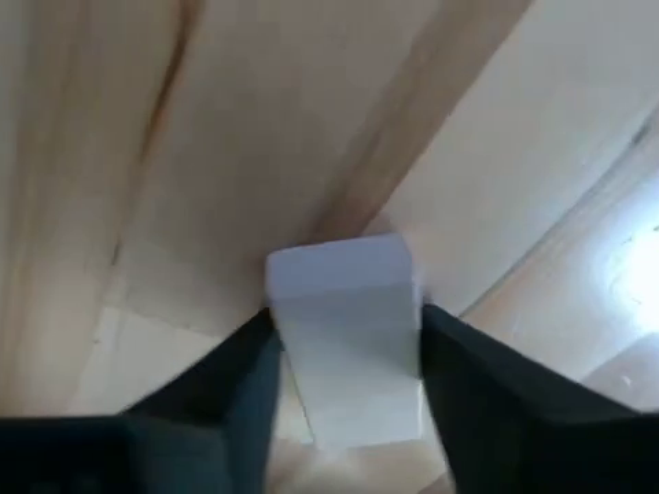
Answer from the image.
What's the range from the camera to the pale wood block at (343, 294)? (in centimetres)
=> In camera coordinates, the pale wood block at (343, 294) has a depth of 8.8 cm.
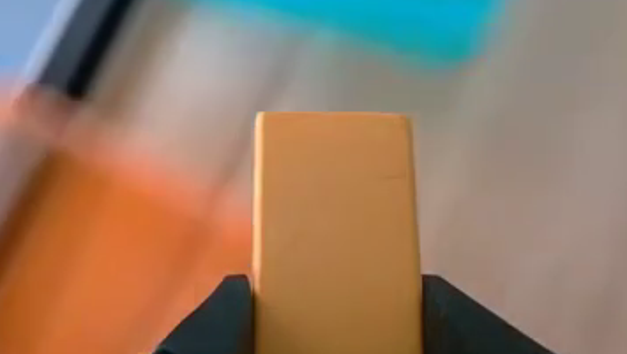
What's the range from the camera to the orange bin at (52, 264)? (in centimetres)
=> In camera coordinates, the orange bin at (52, 264) has a depth of 26.9 cm.
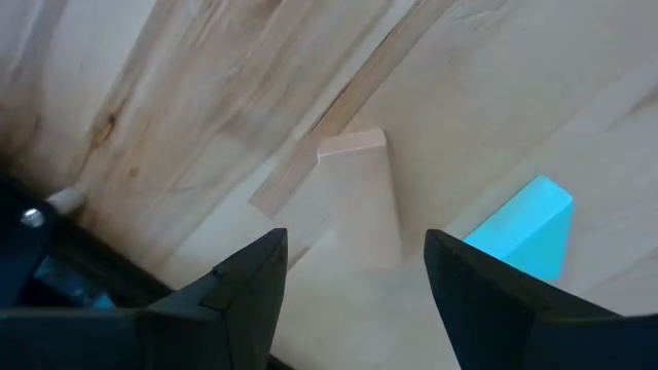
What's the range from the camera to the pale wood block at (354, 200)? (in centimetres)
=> In camera coordinates, the pale wood block at (354, 200) has a depth of 15.7 cm.
